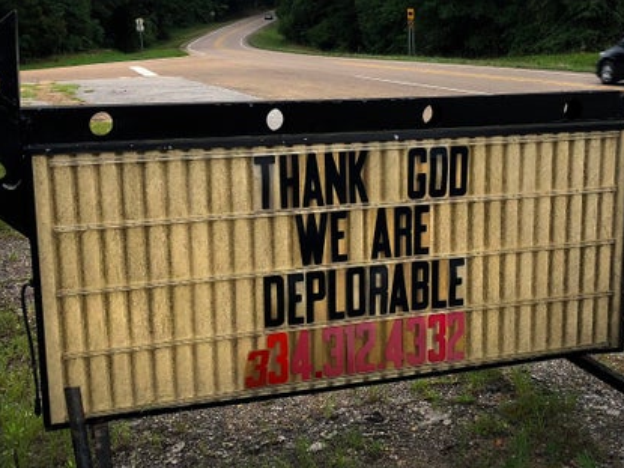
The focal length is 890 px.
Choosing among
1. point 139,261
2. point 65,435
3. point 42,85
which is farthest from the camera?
point 42,85

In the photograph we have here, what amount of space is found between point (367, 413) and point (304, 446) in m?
0.46

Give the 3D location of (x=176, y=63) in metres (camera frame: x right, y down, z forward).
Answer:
(-5.34, -6.74, 35.58)

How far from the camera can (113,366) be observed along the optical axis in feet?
9.34

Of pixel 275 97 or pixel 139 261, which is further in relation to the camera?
pixel 275 97

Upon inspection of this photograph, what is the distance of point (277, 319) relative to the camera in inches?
117

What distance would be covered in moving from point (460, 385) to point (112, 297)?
1.92m

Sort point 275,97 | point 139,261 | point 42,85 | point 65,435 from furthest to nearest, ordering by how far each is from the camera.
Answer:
1. point 42,85
2. point 275,97
3. point 65,435
4. point 139,261

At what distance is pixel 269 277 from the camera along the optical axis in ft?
9.61

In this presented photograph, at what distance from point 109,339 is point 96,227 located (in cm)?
36

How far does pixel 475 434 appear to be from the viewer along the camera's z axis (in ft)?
11.8

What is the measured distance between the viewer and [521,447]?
3317 mm

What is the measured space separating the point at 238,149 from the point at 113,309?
24.5 inches

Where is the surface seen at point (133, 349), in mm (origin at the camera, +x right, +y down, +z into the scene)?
(-557, 362, 2851)

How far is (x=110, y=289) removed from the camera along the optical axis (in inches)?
109

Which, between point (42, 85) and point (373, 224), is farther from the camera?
point (42, 85)

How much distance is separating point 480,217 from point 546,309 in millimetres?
474

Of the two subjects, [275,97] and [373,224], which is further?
[275,97]

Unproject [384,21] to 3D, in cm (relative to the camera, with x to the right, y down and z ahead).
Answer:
(586, -1724, 7140)

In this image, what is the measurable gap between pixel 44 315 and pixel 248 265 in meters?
0.63

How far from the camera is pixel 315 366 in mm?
3053

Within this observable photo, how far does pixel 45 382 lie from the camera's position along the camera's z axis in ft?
9.16

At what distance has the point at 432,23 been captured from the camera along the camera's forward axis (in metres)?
65.2
